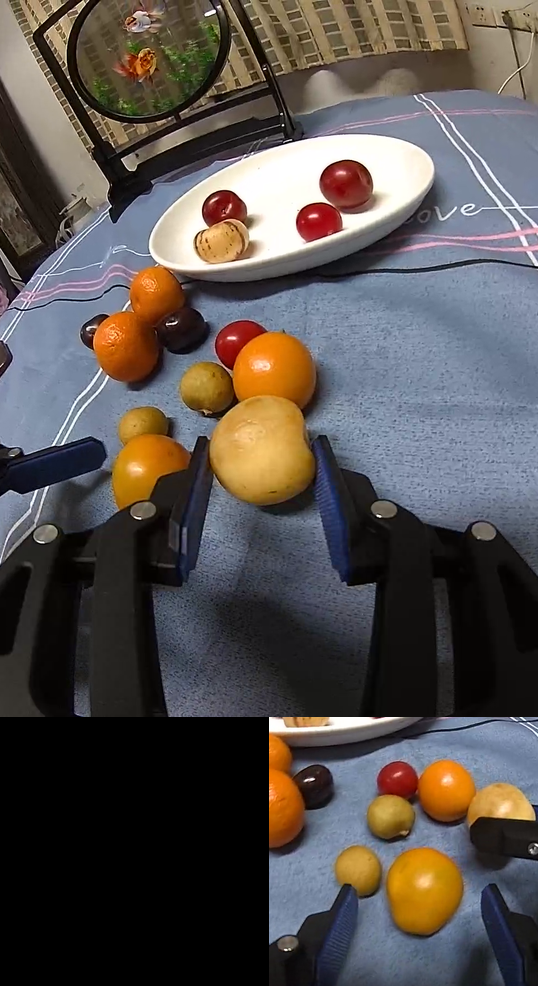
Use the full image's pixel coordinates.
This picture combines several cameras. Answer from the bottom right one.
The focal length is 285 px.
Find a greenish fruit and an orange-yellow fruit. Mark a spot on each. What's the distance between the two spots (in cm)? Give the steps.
Greenish fruit: pixel (390, 815), depth ≈ 16.2 cm
Orange-yellow fruit: pixel (424, 888), depth ≈ 12.1 cm
Offset in the image plane ≈ 3.7 cm
Depth offset = 16.2 - 12.1 = 4.1 cm
Straight-line distance = √(offset in the image plane² + depth offset²) = √(3.7² + 4.1²) = 5.5 cm
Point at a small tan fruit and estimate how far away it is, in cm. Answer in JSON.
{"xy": [357, 870], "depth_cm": 13.5}
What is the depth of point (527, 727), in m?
0.281
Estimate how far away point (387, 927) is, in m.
0.133
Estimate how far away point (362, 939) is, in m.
0.126
